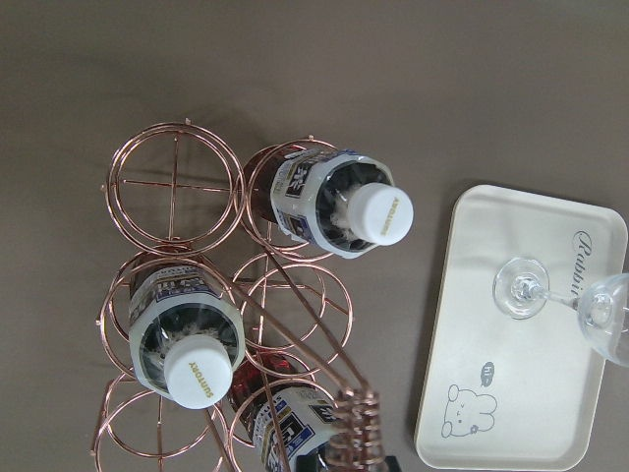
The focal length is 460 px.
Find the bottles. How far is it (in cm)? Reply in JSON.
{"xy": [378, 211], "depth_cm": 25.0}
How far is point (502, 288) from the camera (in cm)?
50.1
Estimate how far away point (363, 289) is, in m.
0.469
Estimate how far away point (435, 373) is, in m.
0.492
